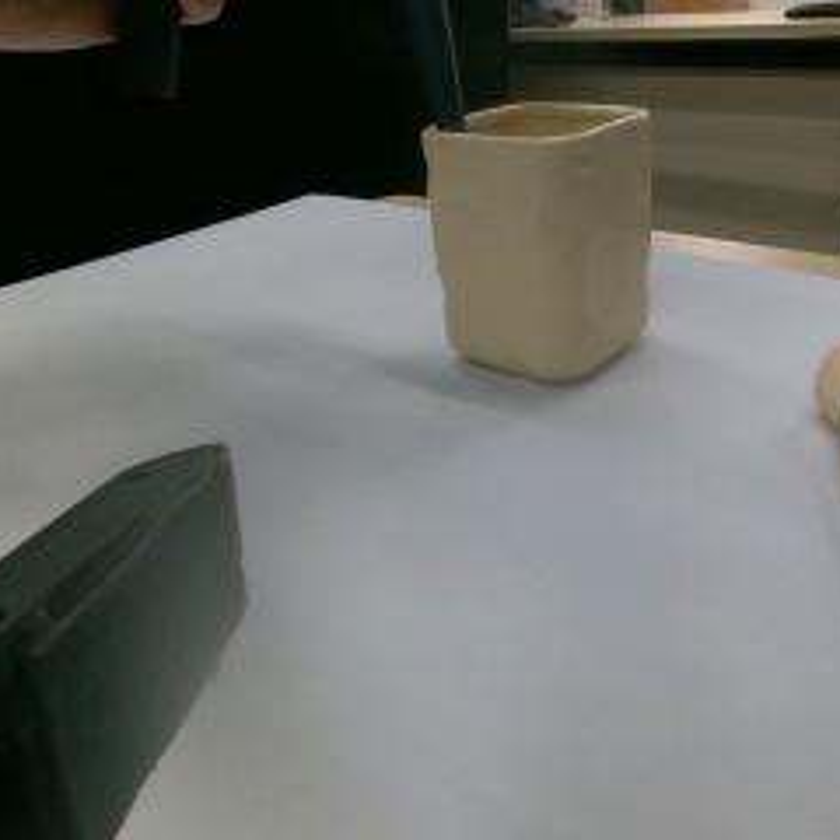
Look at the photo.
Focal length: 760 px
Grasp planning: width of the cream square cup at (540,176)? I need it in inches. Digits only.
3.8

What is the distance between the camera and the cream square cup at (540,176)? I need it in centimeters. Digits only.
29.3

